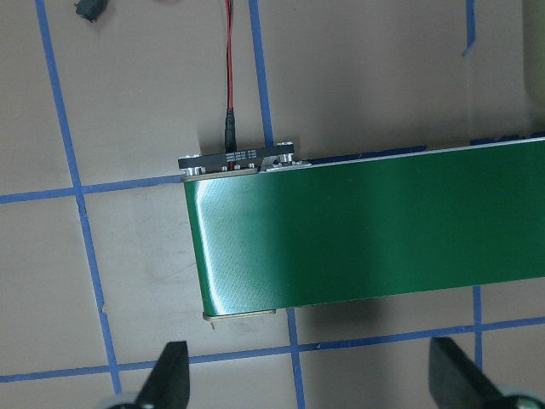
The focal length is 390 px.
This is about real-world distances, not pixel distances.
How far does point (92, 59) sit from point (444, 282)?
468mm

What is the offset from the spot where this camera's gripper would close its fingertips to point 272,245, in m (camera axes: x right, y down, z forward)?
(-0.015, -0.015, 0.258)

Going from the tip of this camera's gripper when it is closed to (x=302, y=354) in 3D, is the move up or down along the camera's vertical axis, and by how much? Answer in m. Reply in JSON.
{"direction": "down", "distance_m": 0.136}

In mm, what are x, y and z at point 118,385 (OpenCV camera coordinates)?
(-208, 239, 525)

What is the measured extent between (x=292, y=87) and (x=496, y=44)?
0.786ft

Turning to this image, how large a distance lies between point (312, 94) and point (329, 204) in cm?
14.0

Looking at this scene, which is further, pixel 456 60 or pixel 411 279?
pixel 456 60

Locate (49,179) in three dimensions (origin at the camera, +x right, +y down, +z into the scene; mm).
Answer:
(-272, -32, 477)

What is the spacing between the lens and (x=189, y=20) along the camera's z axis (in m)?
0.448

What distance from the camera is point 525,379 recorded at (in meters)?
0.525

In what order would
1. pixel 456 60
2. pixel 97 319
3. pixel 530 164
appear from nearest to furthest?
pixel 530 164 → pixel 456 60 → pixel 97 319

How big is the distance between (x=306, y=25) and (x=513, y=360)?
501mm

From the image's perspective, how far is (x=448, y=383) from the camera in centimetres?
12.9

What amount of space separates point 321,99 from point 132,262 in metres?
0.306

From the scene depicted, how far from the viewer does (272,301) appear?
16.81 inches

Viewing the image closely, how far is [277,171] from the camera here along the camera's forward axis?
0.406 meters

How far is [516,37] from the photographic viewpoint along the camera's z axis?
1.486 feet

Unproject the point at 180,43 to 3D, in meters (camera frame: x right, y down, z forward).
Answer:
(-0.108, -0.186, 0.452)

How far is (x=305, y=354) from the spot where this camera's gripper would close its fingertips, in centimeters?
38.4

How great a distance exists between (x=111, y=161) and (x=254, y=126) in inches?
6.96

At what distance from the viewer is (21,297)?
1.652ft

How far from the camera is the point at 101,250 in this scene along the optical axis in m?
0.494

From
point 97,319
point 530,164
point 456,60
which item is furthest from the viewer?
point 97,319

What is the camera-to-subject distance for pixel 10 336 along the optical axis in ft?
1.682

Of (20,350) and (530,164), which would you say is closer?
(530,164)

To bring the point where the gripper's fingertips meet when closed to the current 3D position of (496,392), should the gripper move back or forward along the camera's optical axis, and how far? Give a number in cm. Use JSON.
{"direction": "back", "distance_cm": 4.9}
